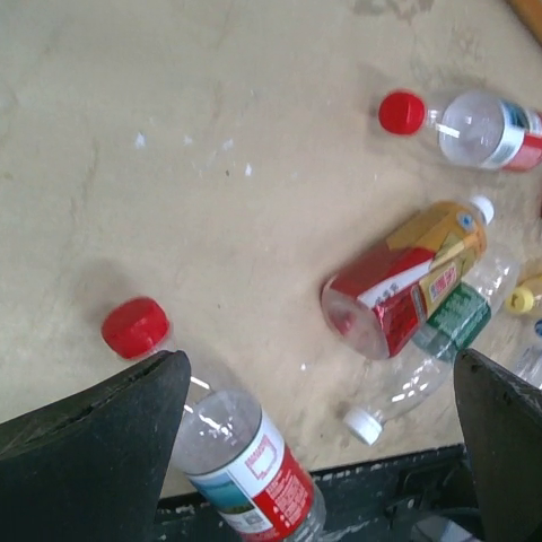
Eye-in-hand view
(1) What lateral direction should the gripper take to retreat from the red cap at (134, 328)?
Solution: right
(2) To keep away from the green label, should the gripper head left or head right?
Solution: left
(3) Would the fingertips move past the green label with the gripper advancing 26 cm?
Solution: Yes
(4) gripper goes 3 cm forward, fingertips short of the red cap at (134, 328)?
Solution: Yes
